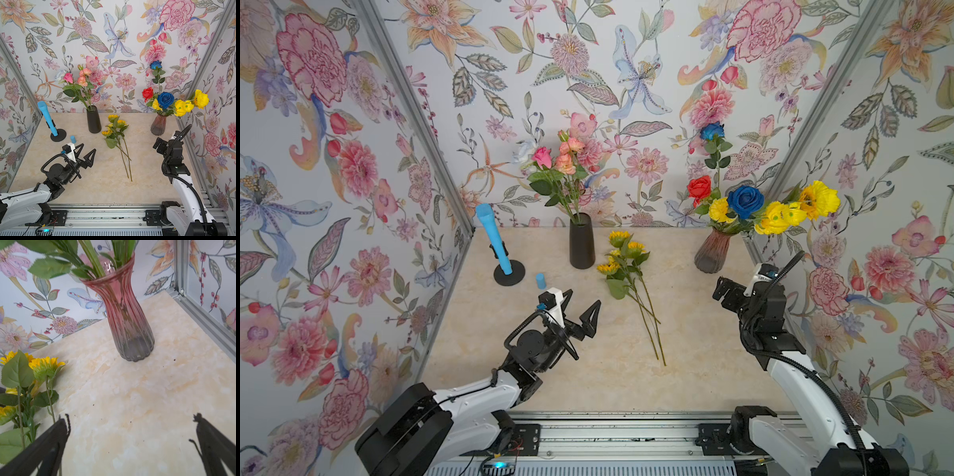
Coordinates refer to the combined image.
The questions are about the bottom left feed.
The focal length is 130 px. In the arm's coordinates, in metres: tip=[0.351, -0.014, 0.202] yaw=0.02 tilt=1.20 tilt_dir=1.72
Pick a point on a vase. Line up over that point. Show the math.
Vase: at (128, 321)
Going straight down, the gripper lands at: (163, 456)
Gap right in the image ≈ -0.026 m
Gap up in the image ≈ 0.198 m
Image right, in the arm's axes = (cos(yaw), sin(yaw)) = (cos(0.02), sin(0.02)) = (1.000, 0.020)
Image up, in the arm's axes = (-sin(yaw), cos(yaw)) = (-0.020, 1.000)
Move = gap right × image right + gap up × image up = -0.026 × (1.000, 0.020) + 0.198 × (-0.020, 1.000) = (-0.030, 0.197) m
New position = tip + move = (0.351, -0.014) + (-0.030, 0.197) = (0.321, 0.183) m
Distance to move = √((-0.030)² + 0.197²) = 0.199 m
Already lined up (within 0.02 m)? 0.199 ≥ 0.02, so no
